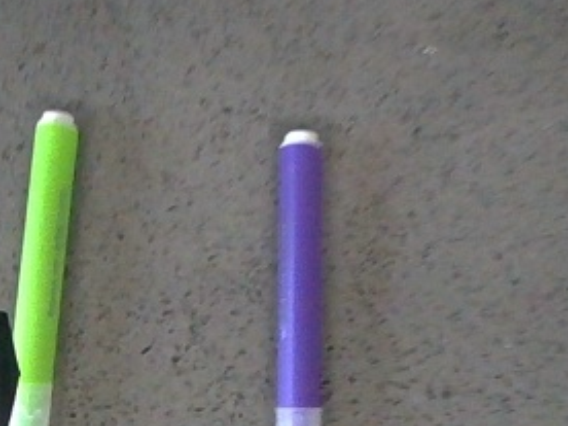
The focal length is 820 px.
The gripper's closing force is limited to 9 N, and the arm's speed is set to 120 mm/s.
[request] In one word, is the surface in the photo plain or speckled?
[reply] Speckled
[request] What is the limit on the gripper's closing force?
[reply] The gripper's closing force is limited to 9 N.
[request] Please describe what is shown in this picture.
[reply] The picture shows a lime-green marker and a purple marker, each with a white end, lying on a speckled grey surface, with part of a dark object visible at the left edge.
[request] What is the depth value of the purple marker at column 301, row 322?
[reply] Roughly 28.9 cm.
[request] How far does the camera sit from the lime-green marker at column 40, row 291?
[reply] Looks like 28.5 cm.
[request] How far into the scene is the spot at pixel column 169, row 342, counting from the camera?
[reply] Its depth is about 29.4 cm.
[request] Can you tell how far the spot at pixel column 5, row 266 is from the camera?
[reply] I'd say 29.6 cm.
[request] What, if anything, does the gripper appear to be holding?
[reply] The gripper does not appear to be holding anything.
